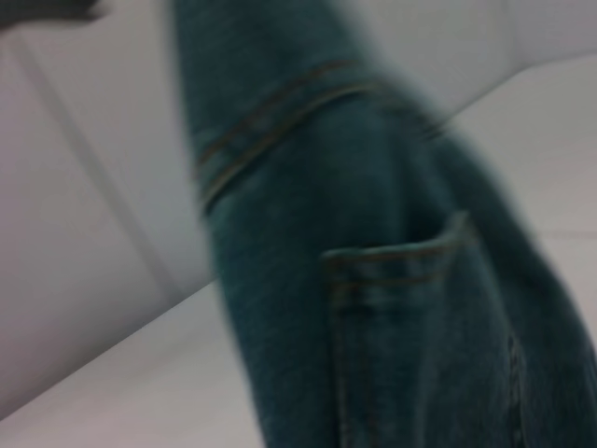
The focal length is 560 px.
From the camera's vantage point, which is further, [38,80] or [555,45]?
[555,45]

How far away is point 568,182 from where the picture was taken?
1.827 feet

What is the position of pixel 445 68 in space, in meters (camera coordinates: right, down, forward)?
(0.234, -0.260, 0.942)

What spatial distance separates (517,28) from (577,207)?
0.63m

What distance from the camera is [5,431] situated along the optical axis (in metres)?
0.56

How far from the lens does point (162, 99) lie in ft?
2.23

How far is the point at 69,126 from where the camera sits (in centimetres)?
62.4

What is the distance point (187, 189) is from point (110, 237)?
10.9 cm

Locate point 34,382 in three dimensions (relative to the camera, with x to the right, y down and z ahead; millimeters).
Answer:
(-297, 173, 629)

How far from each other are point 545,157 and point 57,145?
540 mm

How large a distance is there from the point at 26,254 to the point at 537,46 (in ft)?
2.90

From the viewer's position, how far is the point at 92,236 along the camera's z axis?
2.123ft

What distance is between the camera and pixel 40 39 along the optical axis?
604 millimetres

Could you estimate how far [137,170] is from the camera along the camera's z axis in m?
0.67

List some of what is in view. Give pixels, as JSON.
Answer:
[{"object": "stitched pocket", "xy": [401, 271]}]

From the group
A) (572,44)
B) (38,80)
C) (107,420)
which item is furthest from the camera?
(572,44)

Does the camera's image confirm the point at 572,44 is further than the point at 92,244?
Yes

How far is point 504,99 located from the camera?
94.1 cm
